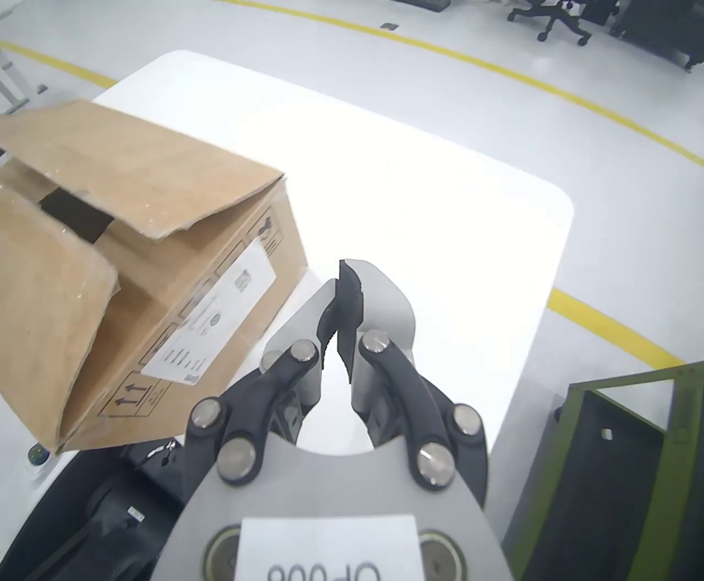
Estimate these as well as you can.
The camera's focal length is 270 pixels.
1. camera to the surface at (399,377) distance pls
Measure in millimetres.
76 mm
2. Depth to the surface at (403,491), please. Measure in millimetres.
53 mm
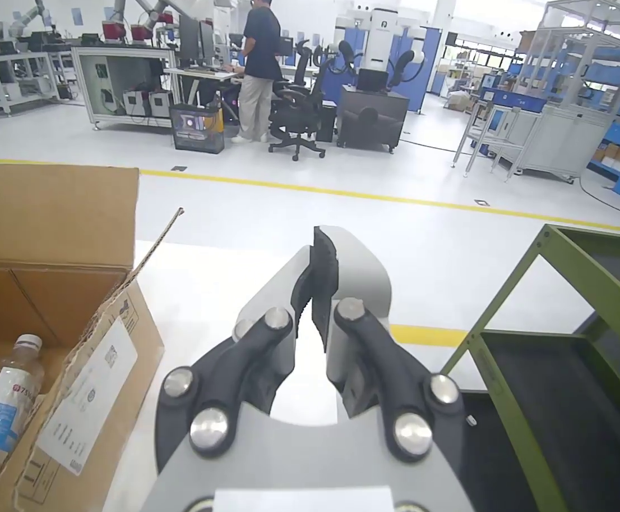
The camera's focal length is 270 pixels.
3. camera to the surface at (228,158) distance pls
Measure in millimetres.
2740 mm
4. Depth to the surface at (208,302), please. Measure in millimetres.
496 mm
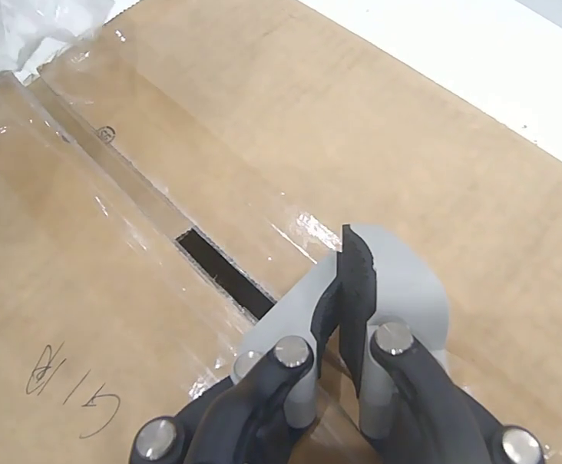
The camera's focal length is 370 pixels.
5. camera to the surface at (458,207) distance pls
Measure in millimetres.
134 mm
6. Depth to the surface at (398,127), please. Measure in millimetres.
155 mm
